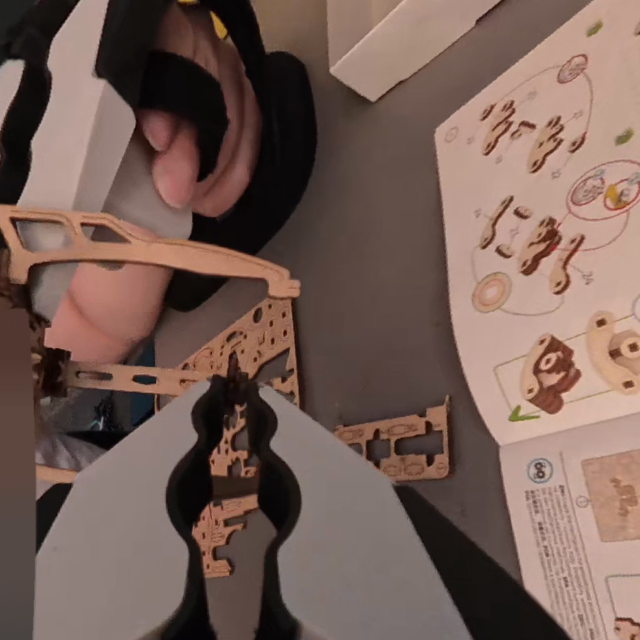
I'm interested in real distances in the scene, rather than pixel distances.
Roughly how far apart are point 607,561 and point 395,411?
0.10m

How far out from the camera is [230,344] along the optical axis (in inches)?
14.10

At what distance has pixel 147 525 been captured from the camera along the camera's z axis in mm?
78

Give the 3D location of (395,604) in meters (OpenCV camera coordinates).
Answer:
(0.011, 0.040, 0.069)

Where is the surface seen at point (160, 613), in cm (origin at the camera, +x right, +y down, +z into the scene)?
(-2.1, 4.0, 6.2)

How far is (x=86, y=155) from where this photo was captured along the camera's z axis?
0.14 m

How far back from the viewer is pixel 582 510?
0.579 feet

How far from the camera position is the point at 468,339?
210mm

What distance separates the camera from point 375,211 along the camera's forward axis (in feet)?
0.95

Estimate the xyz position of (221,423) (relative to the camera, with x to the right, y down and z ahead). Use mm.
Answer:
(-25, 27, 128)

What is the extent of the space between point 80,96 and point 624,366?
17.6 centimetres

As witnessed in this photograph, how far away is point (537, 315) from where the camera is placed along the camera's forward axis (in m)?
0.19

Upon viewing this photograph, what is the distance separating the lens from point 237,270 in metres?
0.16

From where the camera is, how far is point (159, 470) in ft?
0.30
